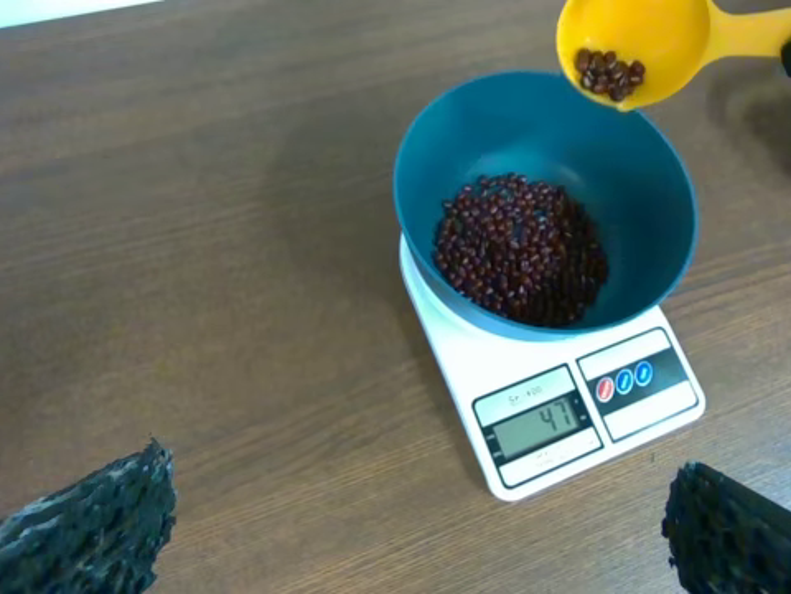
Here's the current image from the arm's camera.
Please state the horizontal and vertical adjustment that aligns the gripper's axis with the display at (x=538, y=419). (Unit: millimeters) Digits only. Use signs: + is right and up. +66, -138
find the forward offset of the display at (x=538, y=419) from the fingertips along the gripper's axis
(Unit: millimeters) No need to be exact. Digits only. 190
